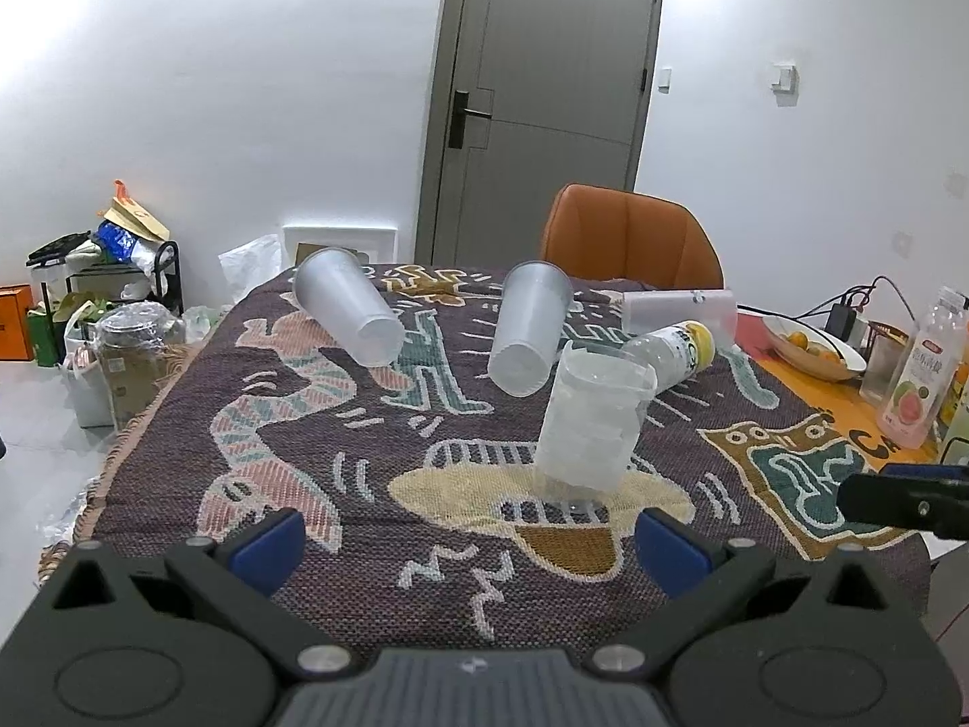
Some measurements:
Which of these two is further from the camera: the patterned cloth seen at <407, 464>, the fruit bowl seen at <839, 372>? The fruit bowl
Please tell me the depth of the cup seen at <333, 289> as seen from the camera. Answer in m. About 0.481 m
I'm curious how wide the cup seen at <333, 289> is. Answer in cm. About 6.5 cm
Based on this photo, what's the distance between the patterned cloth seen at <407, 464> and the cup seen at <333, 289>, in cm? About 21.7 cm
